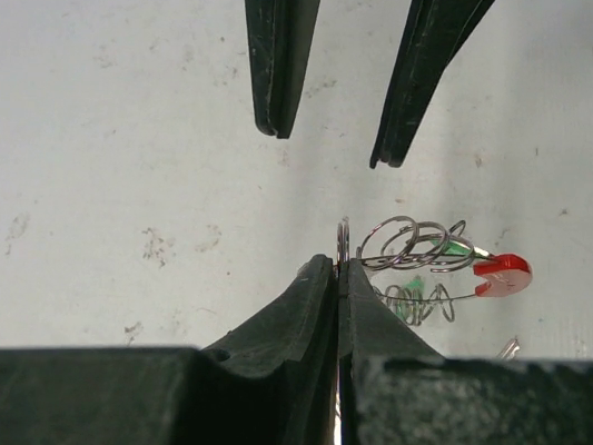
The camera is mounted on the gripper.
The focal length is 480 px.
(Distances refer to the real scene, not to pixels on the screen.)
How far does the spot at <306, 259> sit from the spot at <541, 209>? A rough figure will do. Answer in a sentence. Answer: My estimate is 17 cm.
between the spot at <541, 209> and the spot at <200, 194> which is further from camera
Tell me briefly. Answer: The spot at <200, 194>, by depth.
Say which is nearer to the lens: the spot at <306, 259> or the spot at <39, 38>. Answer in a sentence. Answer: The spot at <306, 259> is nearer the lens.
